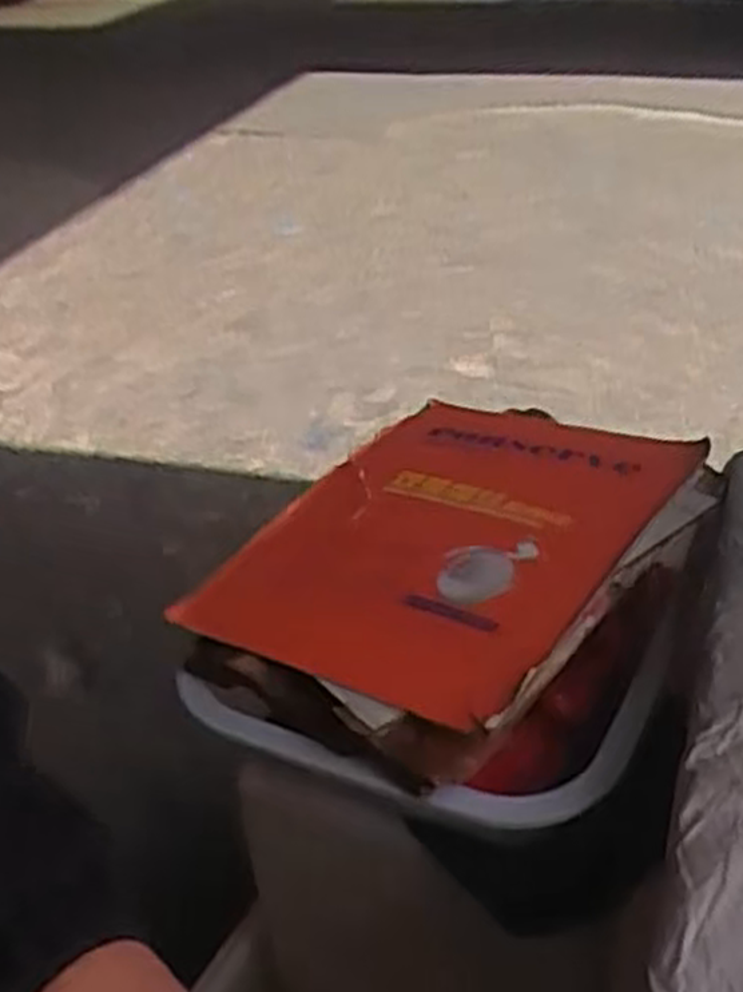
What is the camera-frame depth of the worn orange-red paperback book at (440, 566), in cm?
70.2
